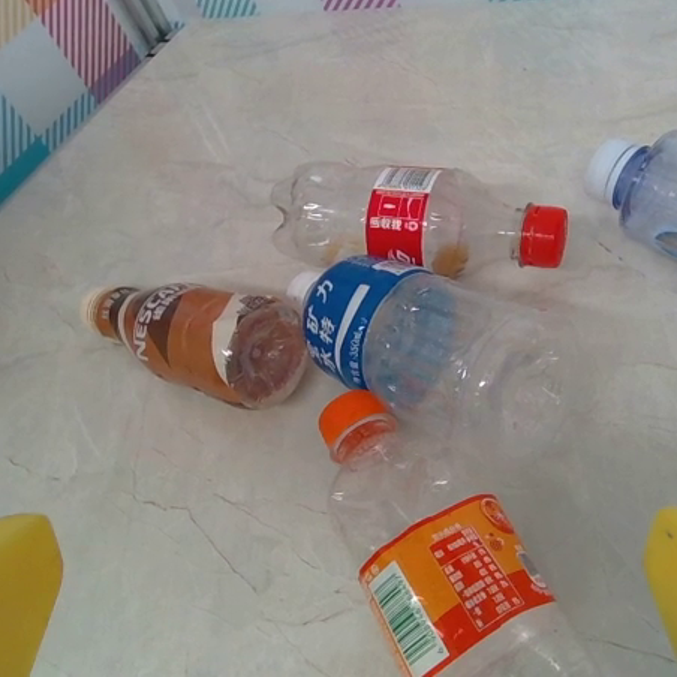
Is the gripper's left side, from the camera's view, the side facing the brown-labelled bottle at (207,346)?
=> yes
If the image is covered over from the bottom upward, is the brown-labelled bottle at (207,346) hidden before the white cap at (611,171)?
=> yes
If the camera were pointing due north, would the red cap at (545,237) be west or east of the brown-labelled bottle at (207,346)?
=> east
